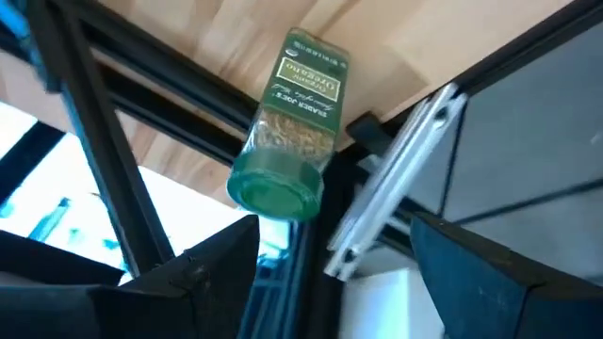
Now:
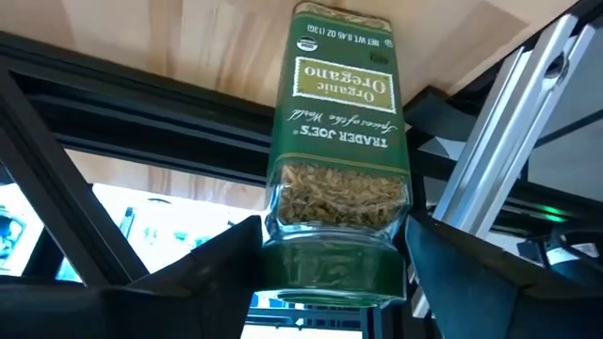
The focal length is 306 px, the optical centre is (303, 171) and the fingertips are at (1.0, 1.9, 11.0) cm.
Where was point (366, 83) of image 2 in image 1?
[322, 81]
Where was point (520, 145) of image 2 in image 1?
[413, 160]
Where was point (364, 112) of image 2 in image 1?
[317, 96]
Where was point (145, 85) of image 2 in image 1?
[170, 56]
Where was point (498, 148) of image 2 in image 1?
[398, 162]
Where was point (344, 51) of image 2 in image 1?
[314, 61]
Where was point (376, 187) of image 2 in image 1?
[314, 136]
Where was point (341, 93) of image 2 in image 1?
[306, 82]
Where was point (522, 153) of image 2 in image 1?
[413, 166]
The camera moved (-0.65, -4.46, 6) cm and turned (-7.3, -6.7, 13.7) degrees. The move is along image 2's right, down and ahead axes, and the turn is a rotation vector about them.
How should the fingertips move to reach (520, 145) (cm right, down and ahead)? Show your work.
Same point in image 1: (413, 160)
Lens distortion: small
Corrected for the turn = (413, 160) rotated by (7.3, 6.7, -13.7) degrees = (447, 87)
Shift in x = 447 − 520 = -73 px
Pixels from centre = 447 − 303 = 144 px
Depth = (focal length × move right − pixels from centre × move ahead) / shift = (306 × (-0.65) − 144 × 6) / (-73) = (-198.9 − 864) / (-73) = -1062.9 / (-73) = 14.6 cm
Right of the camera = (x − centre x) × depth / focal length = (520 − 303) × 14.6 / 306 = 10.4 cm
Down from the camera = (y − centre y) × depth / focal length = (145 − 171) × 14.6 / 306 = -1.2 cm
Offset = (right, down, depth) − fingertips = (10.4, -1.2, 14.6) − (1.0, 1.9, 11.0) = (9.4, -3.1, 3.6) cm
Between the fingers? no
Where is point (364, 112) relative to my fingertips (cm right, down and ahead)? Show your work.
Same point in image 1: (317, 96)
Lens distortion: small
Corrected for the turn = (317, 96) rotated by (7.3, 6.7, -13.7) degrees = (330, 47)
Shift in y = 47 − 112 = -65 px
Pixels from centre = 47 − 171 = -124 px
Depth = (focal length × move down − pixels from centre × move ahead) / shift = (306 × (-4.46) − (-124) × 6) / (-65) = (-1364.76 − (-744)) / (-65) = -620.76 / (-65) = 9.6 cm
Right of the camera = (x − centre x) × depth / focal length = (364 − 303) × 9.6 / 306 = 1.9 cm
Down from the camera = (y − centre y) × depth / focal length = (112 − 171) × 9.6 / 306 = -1.9 cm
Offset = (right, down, depth) − fingertips = (1.9, -1.9, 9.6) − (1.0, 1.9, 11.0) = (0.9, -3.8, -1.4) cm
Between the fingers? no
